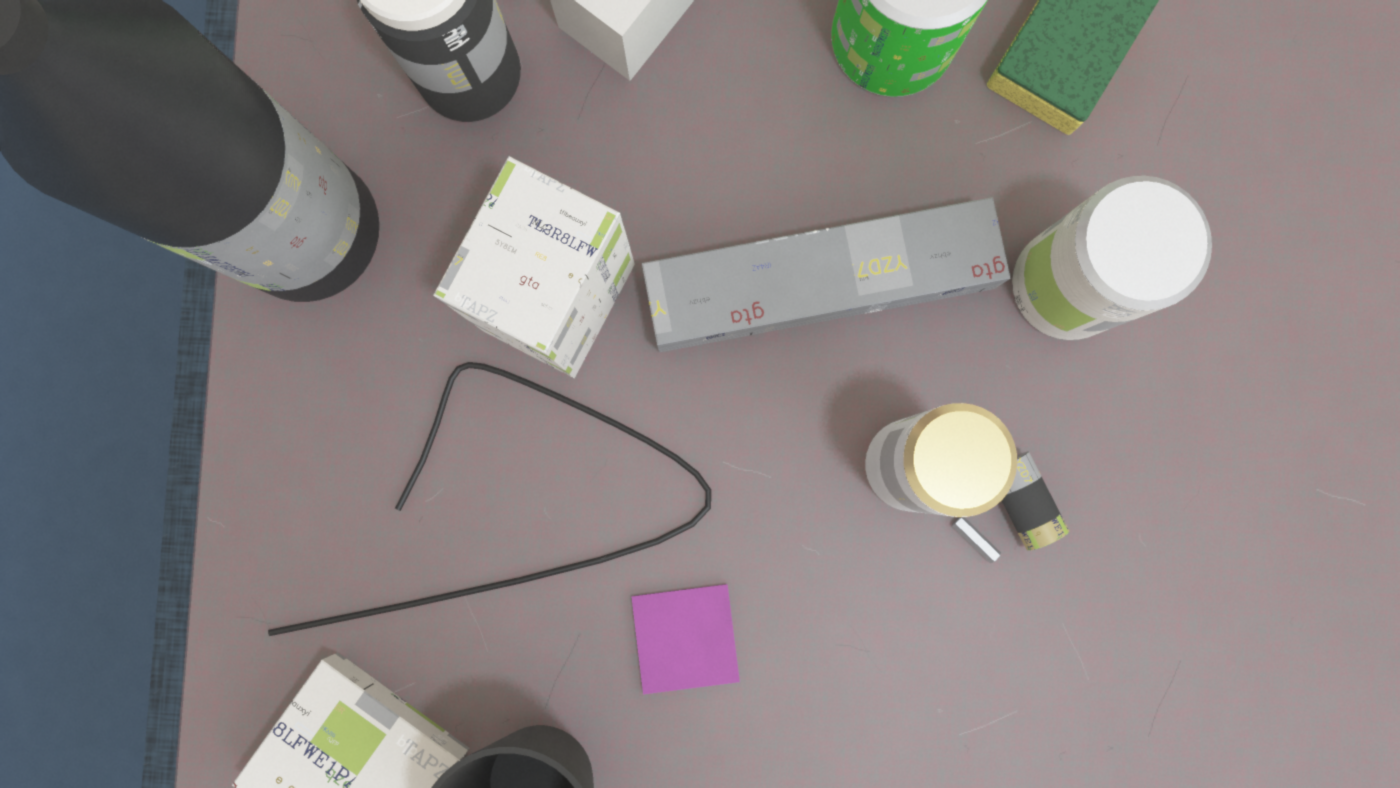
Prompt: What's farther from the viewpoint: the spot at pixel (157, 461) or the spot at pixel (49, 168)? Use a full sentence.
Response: Of the spot at pixel (157, 461) and the spot at pixel (49, 168), the more remote from the camera is the spot at pixel (157, 461).

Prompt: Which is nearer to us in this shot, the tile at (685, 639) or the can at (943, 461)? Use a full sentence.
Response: Comparing the tile at (685, 639) and the can at (943, 461), the smaller distance from the camera belongs to the can.

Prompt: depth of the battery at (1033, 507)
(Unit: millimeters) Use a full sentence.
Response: The battery at (1033, 507) is at a depth of 642mm.

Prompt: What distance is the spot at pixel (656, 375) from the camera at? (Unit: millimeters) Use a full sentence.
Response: The range from the camera to the spot at pixel (656, 375) is 674mm.

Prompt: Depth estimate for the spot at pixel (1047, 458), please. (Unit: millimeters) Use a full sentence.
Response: The distance between the lens and the spot at pixel (1047, 458) is 670mm.

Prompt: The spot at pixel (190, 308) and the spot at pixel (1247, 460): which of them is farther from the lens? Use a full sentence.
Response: Between the spot at pixel (190, 308) and the spot at pixel (1247, 460), the more distant from the lens is the spot at pixel (190, 308).

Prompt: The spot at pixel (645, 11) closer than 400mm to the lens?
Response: no

